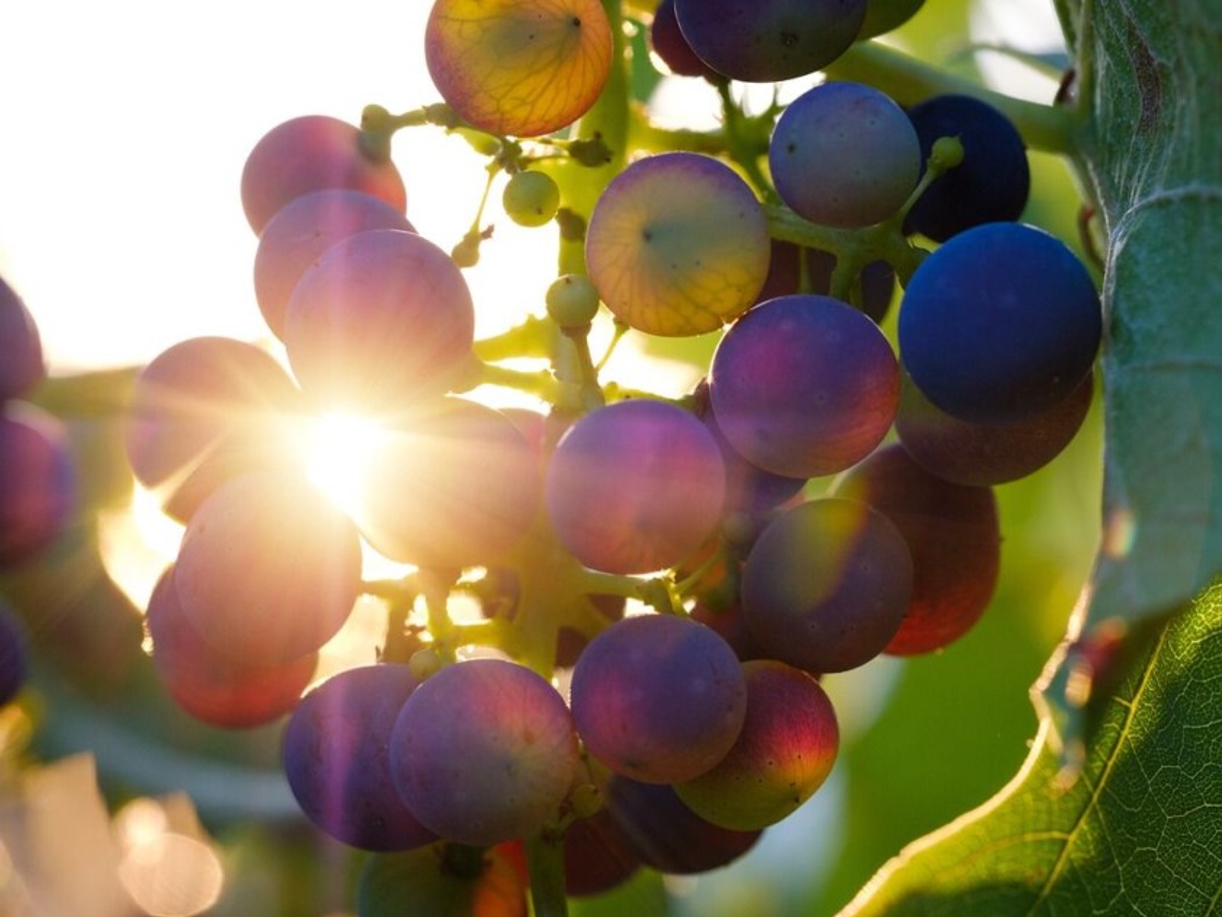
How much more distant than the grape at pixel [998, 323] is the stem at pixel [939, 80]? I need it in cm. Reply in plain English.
By about 3.9 centimetres.

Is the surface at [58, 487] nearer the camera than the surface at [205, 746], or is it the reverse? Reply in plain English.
The surface at [58, 487] is the nearer one.

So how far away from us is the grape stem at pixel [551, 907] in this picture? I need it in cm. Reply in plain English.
It's about 17.7 centimetres away.

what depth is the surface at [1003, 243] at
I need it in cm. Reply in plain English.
The depth is 16.0 centimetres.

